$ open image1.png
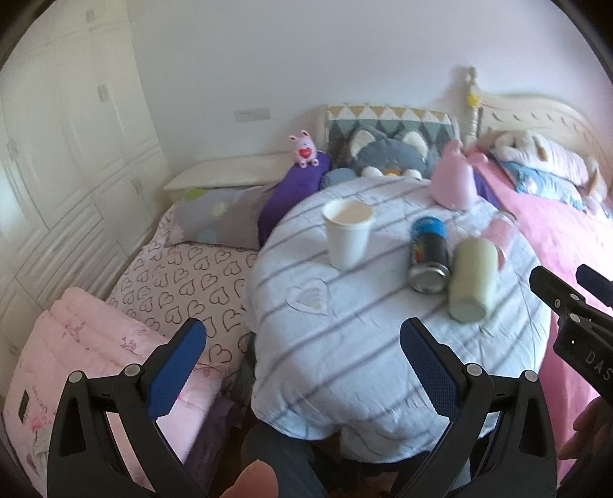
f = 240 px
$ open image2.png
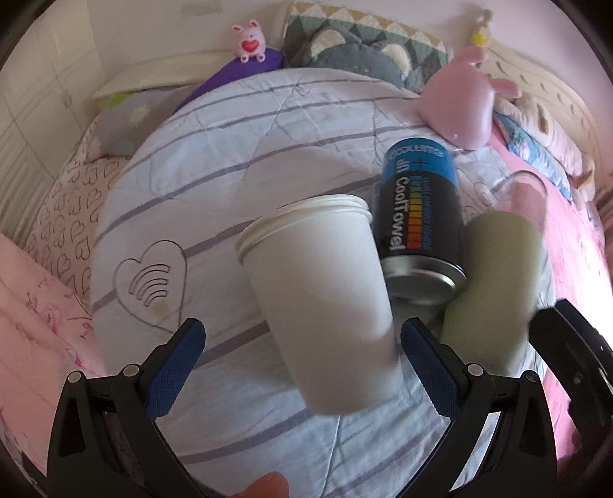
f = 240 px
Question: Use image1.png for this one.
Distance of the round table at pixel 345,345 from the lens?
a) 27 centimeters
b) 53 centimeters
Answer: a

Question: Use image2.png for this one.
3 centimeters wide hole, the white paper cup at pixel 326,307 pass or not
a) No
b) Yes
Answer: a

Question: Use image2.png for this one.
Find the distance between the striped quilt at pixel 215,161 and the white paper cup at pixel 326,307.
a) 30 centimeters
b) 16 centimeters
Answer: b

